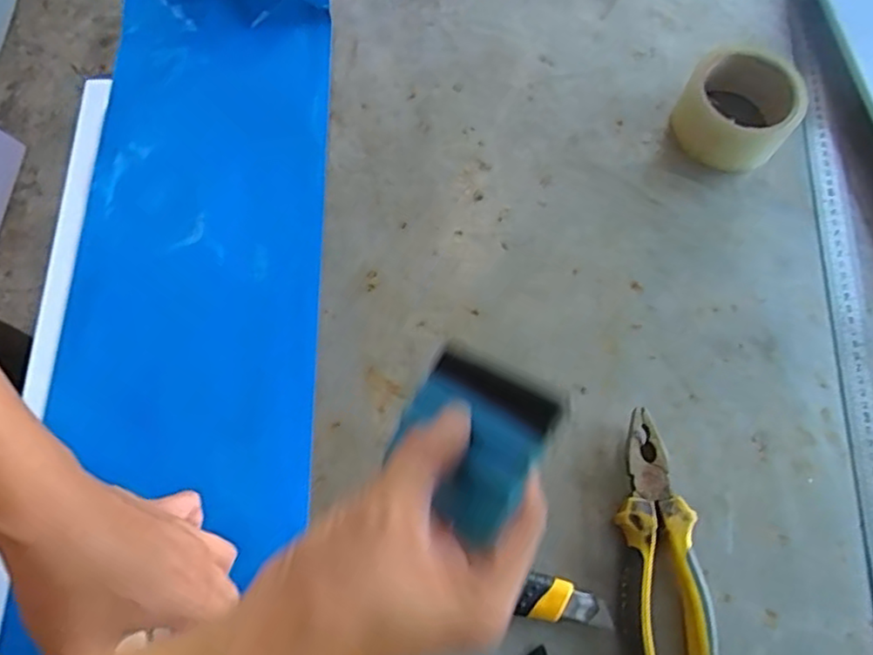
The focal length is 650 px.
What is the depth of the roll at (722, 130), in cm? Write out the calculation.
Edge pixels: (770, 54), (708, 166)
Real size ≈ 11.1 cm
Apparent size = √((770 − 708)² + (166 − 54)²) = 128 px
Distance from the camera = focal length × real size ÷ apparent size = 650 × 11.1 ÷ 128 = 56.4 cm
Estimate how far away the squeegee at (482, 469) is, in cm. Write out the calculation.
Edge pixels: (544, 389), (465, 547)
Real size ≈ 8.0 cm
Apparent size = √((544 − 465)² + (547 − 389)²) = 177 px
Distance from the camera = focal length × real size ÷ apparent size = 650 × 8.0 ÷ 177 = 29.4 cm
